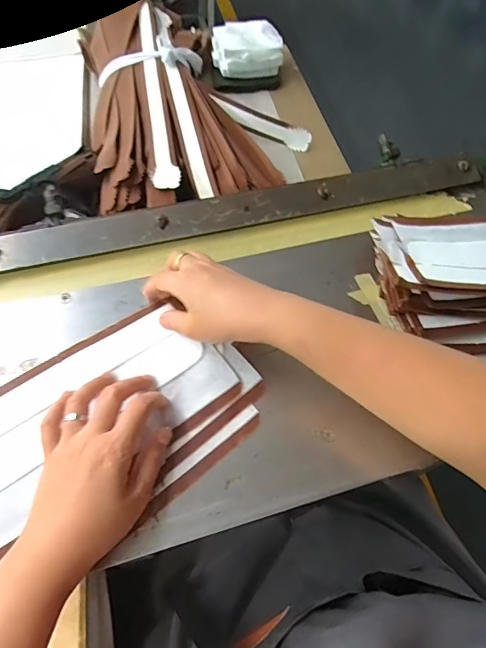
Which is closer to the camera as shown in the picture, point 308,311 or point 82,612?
point 308,311

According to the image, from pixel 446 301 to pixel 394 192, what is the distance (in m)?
0.173

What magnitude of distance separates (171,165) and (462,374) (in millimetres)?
478

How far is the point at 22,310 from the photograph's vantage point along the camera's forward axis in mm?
392

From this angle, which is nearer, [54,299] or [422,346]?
[422,346]

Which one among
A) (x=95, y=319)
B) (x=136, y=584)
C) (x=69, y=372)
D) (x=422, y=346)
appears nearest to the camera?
(x=422, y=346)

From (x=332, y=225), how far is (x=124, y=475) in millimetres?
321

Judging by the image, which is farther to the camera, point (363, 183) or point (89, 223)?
point (363, 183)

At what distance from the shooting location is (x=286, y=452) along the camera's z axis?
327 millimetres

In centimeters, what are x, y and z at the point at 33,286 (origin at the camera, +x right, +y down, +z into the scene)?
(-20.7, -3.7, 40.6)

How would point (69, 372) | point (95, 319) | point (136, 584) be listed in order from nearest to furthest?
point (69, 372), point (95, 319), point (136, 584)

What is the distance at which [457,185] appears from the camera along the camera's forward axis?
0.497 m

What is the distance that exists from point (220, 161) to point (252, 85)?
0.339m

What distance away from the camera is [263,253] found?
1.441 ft

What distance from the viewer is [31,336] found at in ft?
1.237

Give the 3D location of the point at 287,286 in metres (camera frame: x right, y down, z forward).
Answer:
(0.046, -0.038, 0.423)

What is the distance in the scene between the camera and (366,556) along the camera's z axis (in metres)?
0.419

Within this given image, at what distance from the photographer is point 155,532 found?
295 millimetres

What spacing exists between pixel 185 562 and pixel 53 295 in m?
0.319

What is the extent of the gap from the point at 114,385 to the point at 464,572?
0.422m

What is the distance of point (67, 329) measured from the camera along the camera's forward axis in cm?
38.2

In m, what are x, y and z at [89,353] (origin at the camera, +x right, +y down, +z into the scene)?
(-0.136, 0.026, 0.363)

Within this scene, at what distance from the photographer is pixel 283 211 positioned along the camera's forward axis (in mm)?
454
